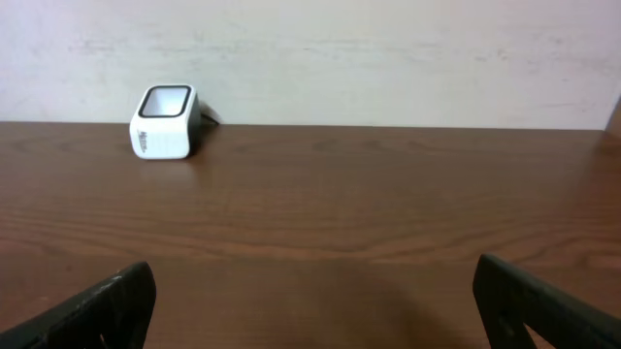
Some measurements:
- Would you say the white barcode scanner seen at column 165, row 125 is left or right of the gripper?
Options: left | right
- left
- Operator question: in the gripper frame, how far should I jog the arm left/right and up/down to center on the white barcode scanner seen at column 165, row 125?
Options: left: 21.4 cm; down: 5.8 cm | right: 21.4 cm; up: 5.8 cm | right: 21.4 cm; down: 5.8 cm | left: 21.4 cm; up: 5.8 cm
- left: 21.4 cm; down: 5.8 cm
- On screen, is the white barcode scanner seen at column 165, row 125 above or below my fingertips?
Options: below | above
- above
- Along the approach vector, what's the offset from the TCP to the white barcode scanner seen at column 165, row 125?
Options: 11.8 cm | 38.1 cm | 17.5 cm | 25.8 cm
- 38.1 cm
